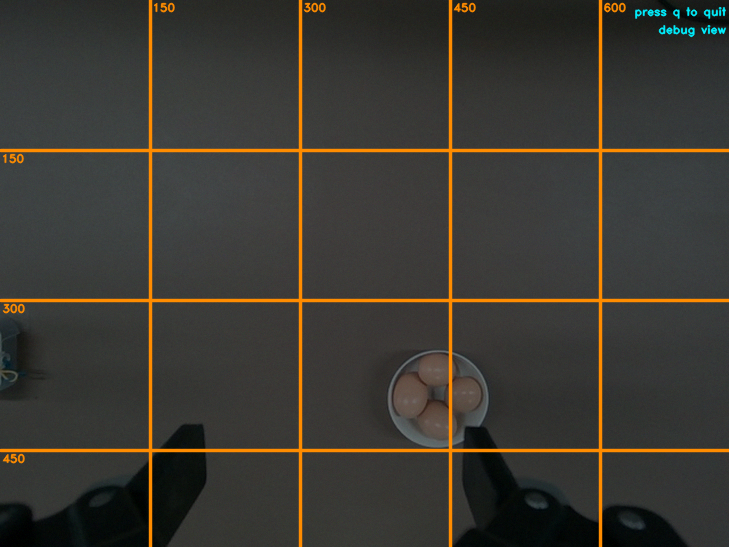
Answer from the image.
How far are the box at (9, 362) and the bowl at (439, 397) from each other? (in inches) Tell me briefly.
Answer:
About 21.6 inches, straight-line.
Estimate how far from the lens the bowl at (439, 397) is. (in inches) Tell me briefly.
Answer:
Around 21.3 inches.
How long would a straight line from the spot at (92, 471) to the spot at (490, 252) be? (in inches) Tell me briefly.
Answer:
I'd say 23.6 inches.
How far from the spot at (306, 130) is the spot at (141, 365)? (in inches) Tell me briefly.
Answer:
Roughly 14.6 inches.
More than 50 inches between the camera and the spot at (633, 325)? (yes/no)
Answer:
no
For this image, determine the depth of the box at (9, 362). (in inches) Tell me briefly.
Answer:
It's about 22.1 inches away.
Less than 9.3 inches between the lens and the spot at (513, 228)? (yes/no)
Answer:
no
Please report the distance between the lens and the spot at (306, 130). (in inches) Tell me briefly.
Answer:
Estimated at 21.4 inches.
